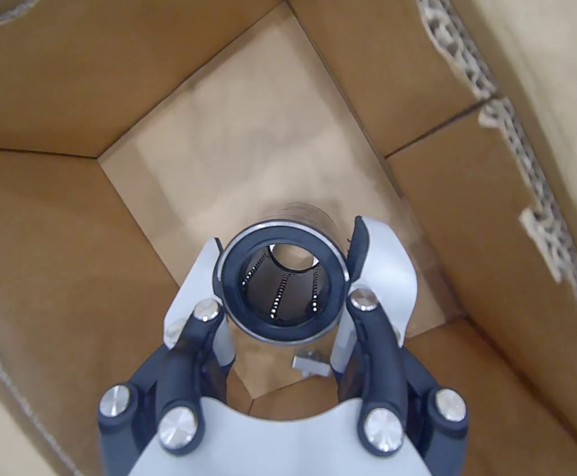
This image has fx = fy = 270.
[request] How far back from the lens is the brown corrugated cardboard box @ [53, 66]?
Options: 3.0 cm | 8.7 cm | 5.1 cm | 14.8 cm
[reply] 14.8 cm
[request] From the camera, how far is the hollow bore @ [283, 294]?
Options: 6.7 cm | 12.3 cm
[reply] 12.3 cm
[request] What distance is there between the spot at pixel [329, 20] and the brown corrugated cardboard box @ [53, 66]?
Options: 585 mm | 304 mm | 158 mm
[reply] 158 mm
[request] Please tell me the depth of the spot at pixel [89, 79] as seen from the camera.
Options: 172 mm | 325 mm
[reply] 172 mm
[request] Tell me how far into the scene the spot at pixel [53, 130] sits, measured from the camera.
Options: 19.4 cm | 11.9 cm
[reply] 19.4 cm
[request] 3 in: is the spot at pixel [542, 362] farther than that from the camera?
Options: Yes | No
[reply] Yes
